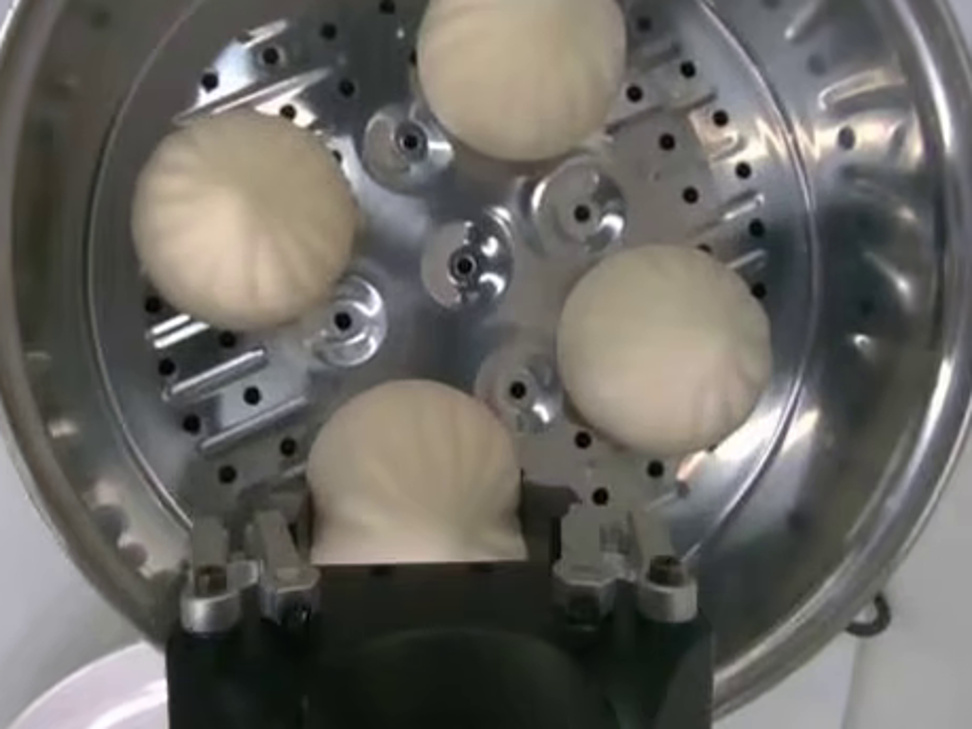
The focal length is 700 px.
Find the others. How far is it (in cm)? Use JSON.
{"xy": [244, 219], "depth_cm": 21.8}
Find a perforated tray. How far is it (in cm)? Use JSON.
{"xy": [460, 268], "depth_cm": 26.6}
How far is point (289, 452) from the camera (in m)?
0.262
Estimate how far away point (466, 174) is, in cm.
26.7
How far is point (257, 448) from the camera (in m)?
0.261
